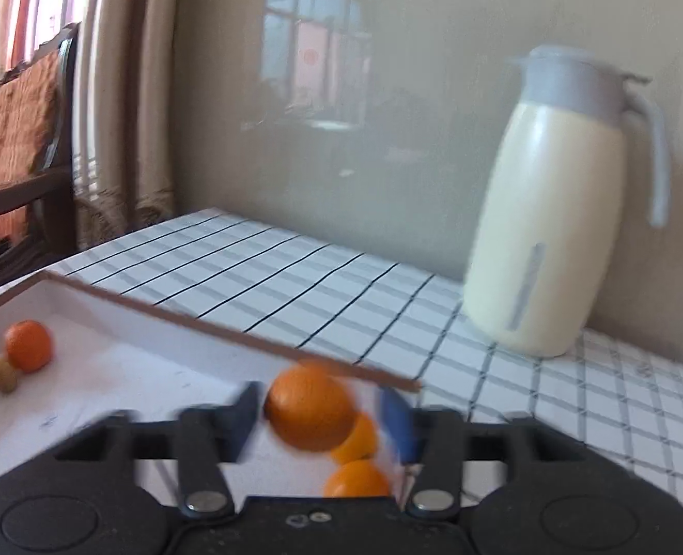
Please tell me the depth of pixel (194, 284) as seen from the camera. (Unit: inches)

It's 14.8 in away.

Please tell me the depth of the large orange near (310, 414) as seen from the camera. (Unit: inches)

It's 4.7 in away.

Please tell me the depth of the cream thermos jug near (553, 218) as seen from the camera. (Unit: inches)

It's 10.7 in away.

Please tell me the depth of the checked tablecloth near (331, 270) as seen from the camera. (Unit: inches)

It's 17.4 in away.

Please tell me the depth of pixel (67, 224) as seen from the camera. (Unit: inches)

It's 24.9 in away.

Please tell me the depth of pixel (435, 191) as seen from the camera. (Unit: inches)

It's 17.7 in away.

